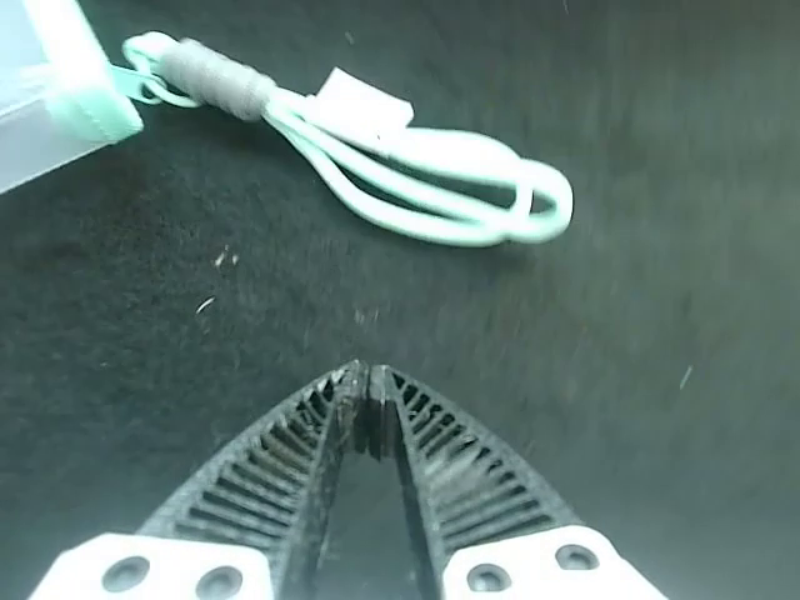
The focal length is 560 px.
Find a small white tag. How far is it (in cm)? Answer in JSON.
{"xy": [345, 100], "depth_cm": 20.8}
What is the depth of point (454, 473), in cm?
9.9
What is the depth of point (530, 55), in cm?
23.4
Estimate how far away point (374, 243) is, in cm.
19.4
